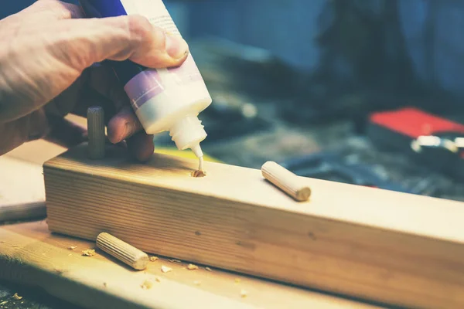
- the wooden dowel at (122, 251) grasp width: 0.010 meters.
- depth reading for the wooden dowel in hole at (96, 132): 0.378 meters.
- point-to-point distance the wooden dowel at (122, 251)–the wooden dowel in hole at (96, 132): 0.069 meters.
- the wooden dowel in hole at (96, 132) width (real): 0.009 meters.
